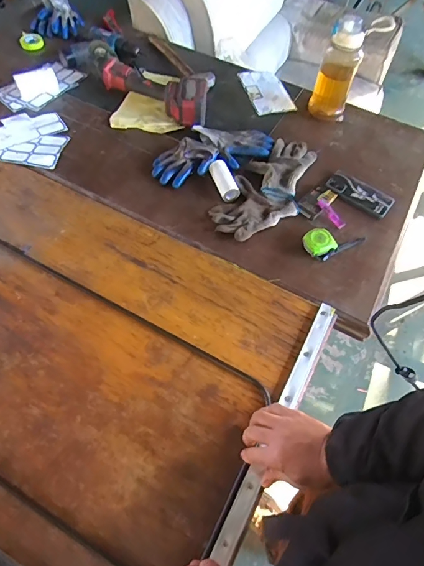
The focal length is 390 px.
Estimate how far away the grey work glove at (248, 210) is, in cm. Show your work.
Endpoints: (235, 179), (298, 211)
Real size ≈ 15.4 cm
Apparent size = √((298 − 235)² + (211 − 179)²) = 71 px
Depth = focal length × real size / apparent size = 390 × 15.4 / 71 = 84.6 cm
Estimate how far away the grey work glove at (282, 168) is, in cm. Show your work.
Endpoints: (300, 141), (267, 196)
Real size ≈ 15.5 cm
Apparent size = √((300 − 267)² + (196 − 141)²) = 64 px
Depth = focal length × real size / apparent size = 390 × 15.5 / 64 = 94.5 cm
